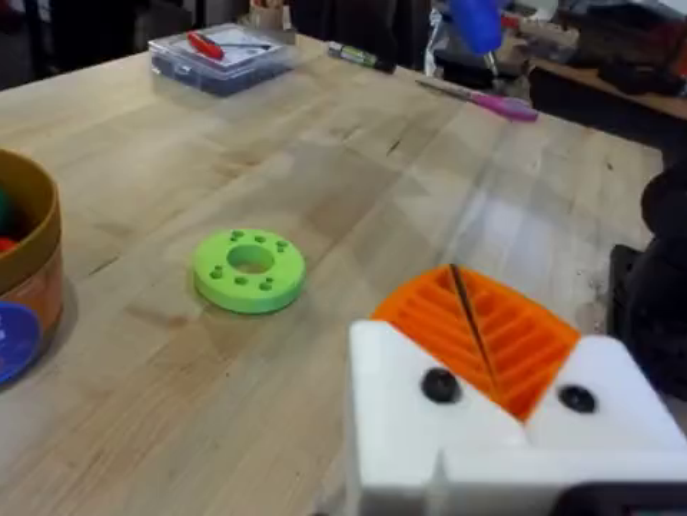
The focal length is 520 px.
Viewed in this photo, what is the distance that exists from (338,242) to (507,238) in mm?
187

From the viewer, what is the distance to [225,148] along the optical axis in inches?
23.34

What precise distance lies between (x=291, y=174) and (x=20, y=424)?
1.202ft

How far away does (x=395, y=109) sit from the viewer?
0.80 metres

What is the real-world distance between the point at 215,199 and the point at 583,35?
6.396 ft

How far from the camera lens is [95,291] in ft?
1.24

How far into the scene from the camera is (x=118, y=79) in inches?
27.14

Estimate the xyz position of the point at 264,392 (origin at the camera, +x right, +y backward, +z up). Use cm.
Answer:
(-5.2, -33.8, -8.8)

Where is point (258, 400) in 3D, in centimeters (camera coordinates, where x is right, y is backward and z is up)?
(-5.5, -33.1, -9.1)

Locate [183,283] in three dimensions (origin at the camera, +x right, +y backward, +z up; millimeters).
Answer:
(-125, -405, -20)

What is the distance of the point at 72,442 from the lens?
0.933 feet

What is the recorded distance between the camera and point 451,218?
56.6 cm

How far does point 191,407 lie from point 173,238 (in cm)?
17.5

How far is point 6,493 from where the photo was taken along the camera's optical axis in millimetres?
257

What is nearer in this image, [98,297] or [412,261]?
[98,297]

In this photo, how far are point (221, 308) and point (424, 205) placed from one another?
0.906 ft

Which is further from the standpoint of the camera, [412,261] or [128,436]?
[412,261]

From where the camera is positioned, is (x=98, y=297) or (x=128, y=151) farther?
(x=128, y=151)

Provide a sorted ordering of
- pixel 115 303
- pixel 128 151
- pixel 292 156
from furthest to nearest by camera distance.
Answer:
pixel 292 156 → pixel 128 151 → pixel 115 303

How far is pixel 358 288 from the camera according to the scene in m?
0.44

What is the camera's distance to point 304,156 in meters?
0.61

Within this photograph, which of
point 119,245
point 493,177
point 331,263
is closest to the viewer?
point 119,245

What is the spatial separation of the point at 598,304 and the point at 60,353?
448 mm
